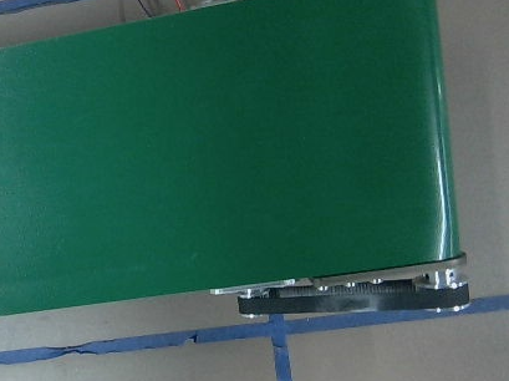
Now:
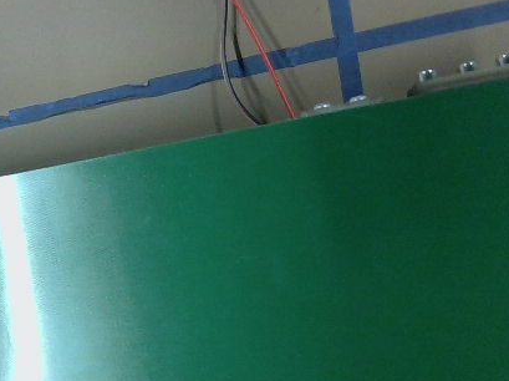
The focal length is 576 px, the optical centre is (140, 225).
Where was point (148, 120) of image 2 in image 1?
[65, 23]
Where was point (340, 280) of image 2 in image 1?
[219, 137]
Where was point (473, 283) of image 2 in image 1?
[314, 135]
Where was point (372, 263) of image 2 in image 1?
[243, 123]
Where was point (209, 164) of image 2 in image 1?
[119, 47]
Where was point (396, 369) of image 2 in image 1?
[260, 203]
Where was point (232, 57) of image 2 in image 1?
out of view
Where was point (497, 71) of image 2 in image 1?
out of view
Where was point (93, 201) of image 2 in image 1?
[22, 79]
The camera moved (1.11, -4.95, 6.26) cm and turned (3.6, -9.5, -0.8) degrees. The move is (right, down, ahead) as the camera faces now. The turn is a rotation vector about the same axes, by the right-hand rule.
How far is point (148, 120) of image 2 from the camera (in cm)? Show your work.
In image 1: (65, 23)
Lens distortion: small
With the camera's turn undone = (65, 23) rotated by (-3.6, 9.5, 0.8) degrees = (164, 64)
Disparity in y = 64 - 120 = -56 px
Pixels from centre = 64 - 225 = -161 px
Depth = (focal length * move down - pixels from centre * move ahead) / disparity = (576 * (-4.95) - (-161) * 6.26) / (-56) = (-2851.2 - (-1007.86)) / (-56) = -1843.34 / (-56) = 32.9 cm
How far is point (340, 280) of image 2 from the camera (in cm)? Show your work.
In image 1: (219, 137)
Lens distortion: small
With the camera's turn undone = (219, 137) rotated by (-3.6, 9.5, 0.8) degrees = (320, 173)
Disparity in y = 173 - 280 = -107 px
Pixels from centre = 173 - 225 = -52 px
Depth = (focal length * move down - pixels from centre * move ahead) / disparity = (576 * (-4.95) - (-52) * 6.26) / (-107) = (-2851.2 - (-325.52)) / (-107) = -2525.68 / (-107) = 23.6 cm
